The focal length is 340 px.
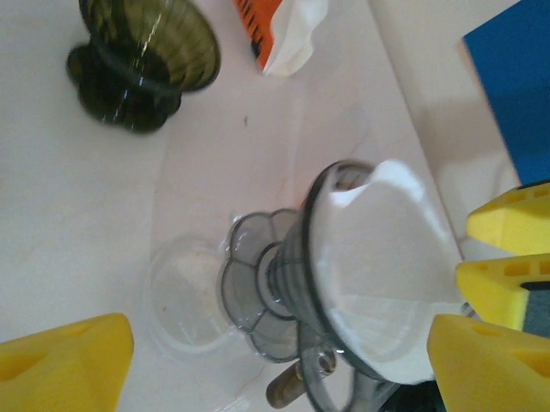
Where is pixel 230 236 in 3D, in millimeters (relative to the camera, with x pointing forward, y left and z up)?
(202, 27, -18)

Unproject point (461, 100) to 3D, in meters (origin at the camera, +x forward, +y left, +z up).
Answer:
(0.674, -0.376, 0.211)

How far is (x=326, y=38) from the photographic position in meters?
0.575

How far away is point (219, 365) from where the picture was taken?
0.954ft

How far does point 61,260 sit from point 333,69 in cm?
48.4

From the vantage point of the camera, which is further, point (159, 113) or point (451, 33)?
point (451, 33)

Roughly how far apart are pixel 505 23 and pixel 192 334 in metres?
0.734

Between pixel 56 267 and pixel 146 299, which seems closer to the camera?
pixel 56 267

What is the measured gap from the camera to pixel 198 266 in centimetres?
30.6

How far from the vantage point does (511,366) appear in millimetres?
63

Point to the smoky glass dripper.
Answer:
(258, 292)

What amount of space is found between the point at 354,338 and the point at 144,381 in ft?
0.635

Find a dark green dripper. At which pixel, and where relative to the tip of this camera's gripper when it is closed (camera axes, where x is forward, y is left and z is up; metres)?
(142, 60), offset (0.210, 0.122, 0.166)

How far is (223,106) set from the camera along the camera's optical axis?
0.381 m

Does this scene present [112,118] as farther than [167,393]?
Yes

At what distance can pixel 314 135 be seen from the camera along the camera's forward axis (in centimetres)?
47.0

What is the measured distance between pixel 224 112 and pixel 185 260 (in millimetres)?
174

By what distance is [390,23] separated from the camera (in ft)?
2.468

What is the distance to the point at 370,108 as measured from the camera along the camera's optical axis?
601 mm
